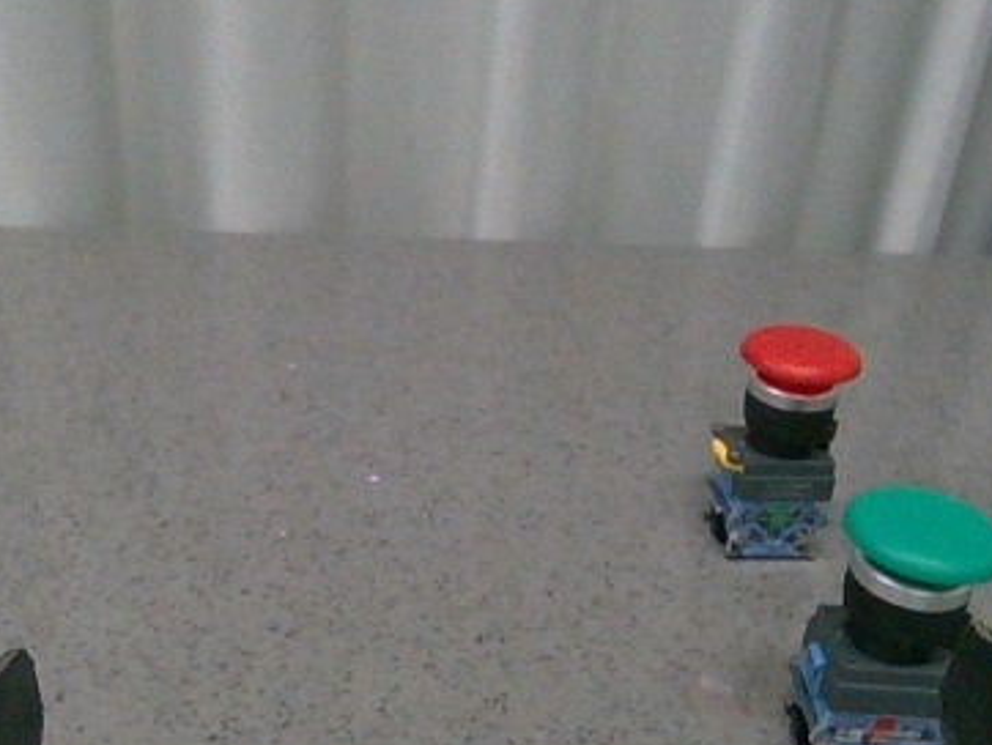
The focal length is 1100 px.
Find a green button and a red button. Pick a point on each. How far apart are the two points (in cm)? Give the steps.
Green button: pixel (916, 532), depth ≈ 26.2 cm
Red button: pixel (796, 360), depth ≈ 34.9 cm
Gap across the image ≈ 4.9 cm
Depth gap = 34.9 - 26.2 = 8.7 cm
Total distance = √(gap across the image² + depth gap²) = √(4.9² + 8.7²) = 10.0 cm
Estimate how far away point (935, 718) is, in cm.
27.7
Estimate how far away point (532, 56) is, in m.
0.626
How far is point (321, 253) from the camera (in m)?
0.668
